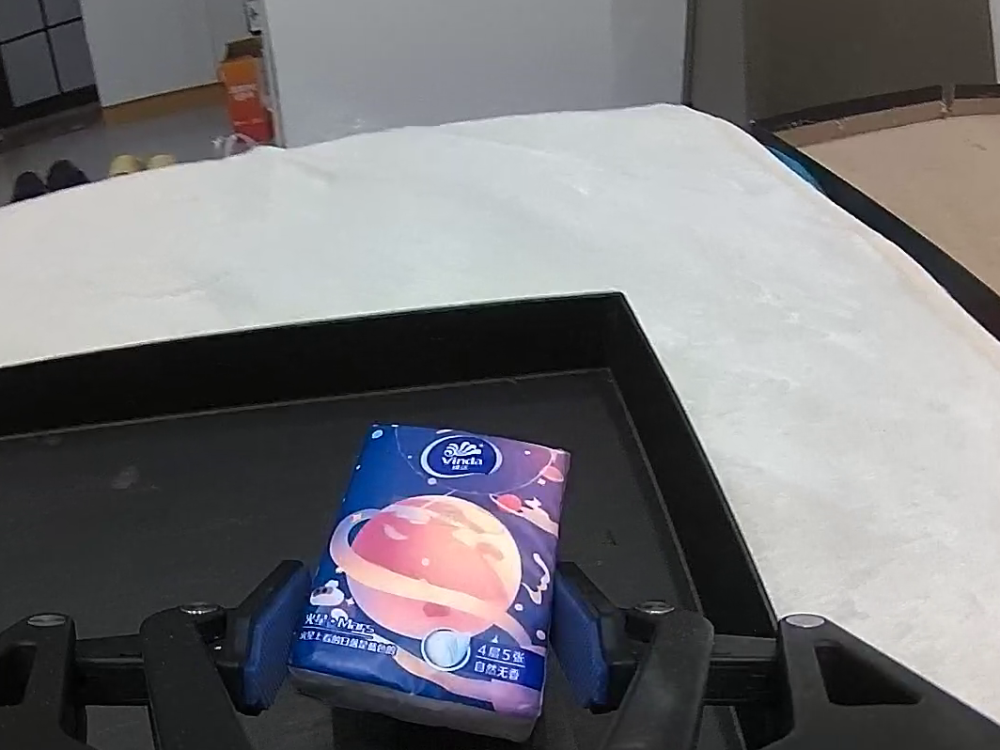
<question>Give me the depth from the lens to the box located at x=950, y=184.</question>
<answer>37 cm</answer>
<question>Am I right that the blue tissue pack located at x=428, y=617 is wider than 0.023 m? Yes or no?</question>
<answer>Yes</answer>
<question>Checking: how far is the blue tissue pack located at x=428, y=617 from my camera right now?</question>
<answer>12 cm</answer>
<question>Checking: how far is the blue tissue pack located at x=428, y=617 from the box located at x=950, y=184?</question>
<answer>49 cm</answer>
